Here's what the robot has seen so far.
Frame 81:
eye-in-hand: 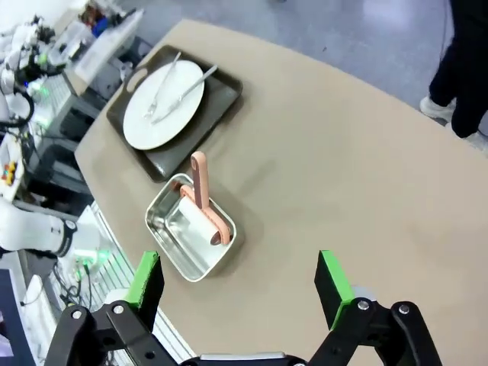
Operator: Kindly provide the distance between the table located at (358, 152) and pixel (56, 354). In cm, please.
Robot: About 46.4 cm, straight-line.
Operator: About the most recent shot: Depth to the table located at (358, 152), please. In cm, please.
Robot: Somewhere near 43.5 cm.
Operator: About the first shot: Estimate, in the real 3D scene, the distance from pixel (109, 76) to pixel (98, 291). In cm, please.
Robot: It's about 190.5 cm.
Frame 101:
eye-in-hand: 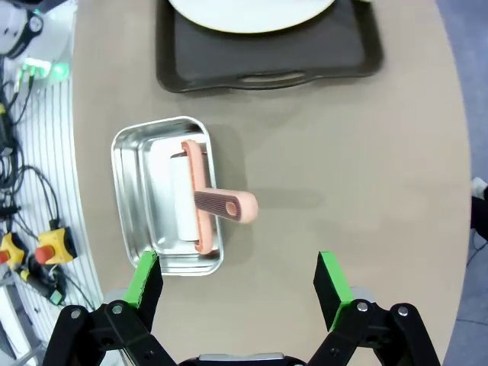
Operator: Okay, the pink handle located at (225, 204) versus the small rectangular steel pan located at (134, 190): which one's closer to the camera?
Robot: The pink handle is the nearer one.
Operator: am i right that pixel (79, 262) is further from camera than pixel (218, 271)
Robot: Yes
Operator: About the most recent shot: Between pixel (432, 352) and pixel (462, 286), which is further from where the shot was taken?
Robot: Pixel (462, 286) is further.
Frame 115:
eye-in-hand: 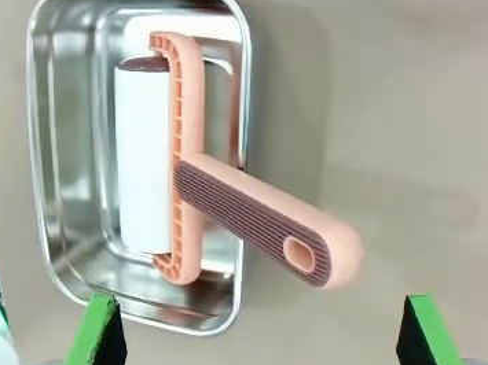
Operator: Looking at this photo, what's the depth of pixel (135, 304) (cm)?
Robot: It's 28.2 cm away.
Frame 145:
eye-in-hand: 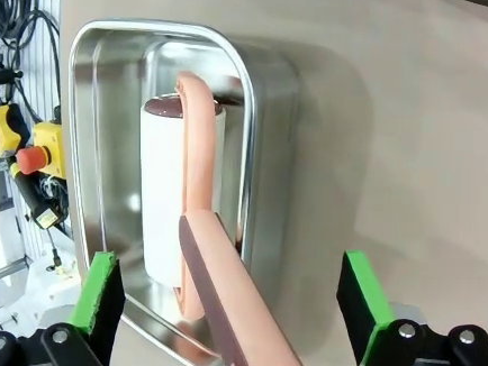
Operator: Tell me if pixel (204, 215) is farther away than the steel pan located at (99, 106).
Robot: No
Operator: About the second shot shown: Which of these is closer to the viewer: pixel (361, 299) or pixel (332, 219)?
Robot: The nearer one is pixel (361, 299).
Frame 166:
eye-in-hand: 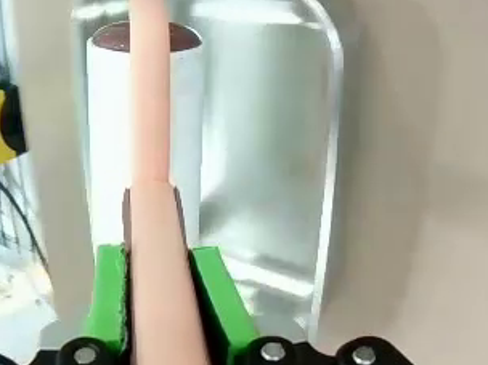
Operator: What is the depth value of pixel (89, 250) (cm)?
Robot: It's about 40.3 cm away.
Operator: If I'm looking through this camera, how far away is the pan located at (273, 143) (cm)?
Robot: That's 29.4 cm.
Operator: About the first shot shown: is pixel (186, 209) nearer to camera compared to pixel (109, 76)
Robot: Yes
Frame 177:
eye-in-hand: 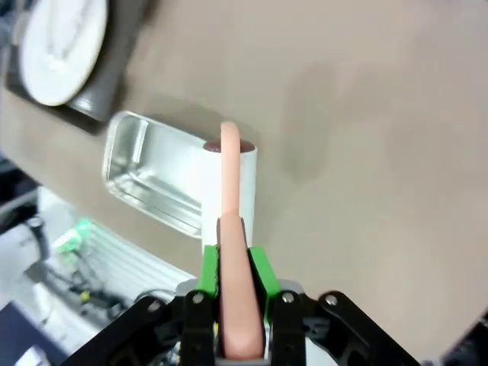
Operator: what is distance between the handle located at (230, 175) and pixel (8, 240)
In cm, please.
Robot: About 67.0 cm, straight-line.
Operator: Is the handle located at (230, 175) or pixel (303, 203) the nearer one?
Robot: Looks like the handle located at (230, 175).
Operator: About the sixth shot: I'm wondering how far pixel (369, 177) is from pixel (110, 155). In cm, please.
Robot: About 35.2 cm.
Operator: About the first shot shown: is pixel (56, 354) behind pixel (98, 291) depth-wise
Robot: No
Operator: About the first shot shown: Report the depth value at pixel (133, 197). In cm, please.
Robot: 62.5 cm or so.
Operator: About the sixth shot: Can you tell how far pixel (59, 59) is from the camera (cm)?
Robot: Somewhere near 38.0 cm.
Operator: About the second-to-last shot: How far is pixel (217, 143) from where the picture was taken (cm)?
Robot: The camera is 31.1 cm from pixel (217, 143).
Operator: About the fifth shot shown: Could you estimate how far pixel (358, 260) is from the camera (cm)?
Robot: Roughly 29.4 cm.
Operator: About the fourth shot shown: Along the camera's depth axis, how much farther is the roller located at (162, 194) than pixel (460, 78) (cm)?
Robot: Estimated 5.9 cm.
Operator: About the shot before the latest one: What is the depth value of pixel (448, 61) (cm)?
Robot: Roughly 23.2 cm from the viewpoint.
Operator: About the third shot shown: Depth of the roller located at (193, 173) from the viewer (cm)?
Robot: It's roughly 22.4 cm from the lens.
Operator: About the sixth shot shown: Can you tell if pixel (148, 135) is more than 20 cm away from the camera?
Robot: Yes
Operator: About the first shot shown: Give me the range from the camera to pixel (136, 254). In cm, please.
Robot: Pixel (136, 254) sits about 56.7 cm away.
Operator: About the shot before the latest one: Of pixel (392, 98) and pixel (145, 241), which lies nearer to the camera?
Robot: Pixel (145, 241) is nearer.
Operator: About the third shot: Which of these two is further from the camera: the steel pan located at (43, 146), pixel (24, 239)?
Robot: Farther: pixel (24, 239)
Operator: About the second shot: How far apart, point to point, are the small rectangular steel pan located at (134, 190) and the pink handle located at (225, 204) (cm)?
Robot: I'd say 17.8 cm.
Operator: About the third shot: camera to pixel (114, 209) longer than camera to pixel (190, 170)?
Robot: Yes
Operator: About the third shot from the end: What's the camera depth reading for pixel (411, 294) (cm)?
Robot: Estimated at 18.7 cm.
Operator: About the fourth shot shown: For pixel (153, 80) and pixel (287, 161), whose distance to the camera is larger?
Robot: It's pixel (153, 80).
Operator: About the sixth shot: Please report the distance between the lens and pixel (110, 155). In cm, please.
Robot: 35.5 cm, roughly.
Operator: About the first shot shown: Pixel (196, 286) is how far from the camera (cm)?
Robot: That's 48.4 cm.
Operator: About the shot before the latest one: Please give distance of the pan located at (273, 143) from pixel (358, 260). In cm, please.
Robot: My estimate is 7.4 cm.
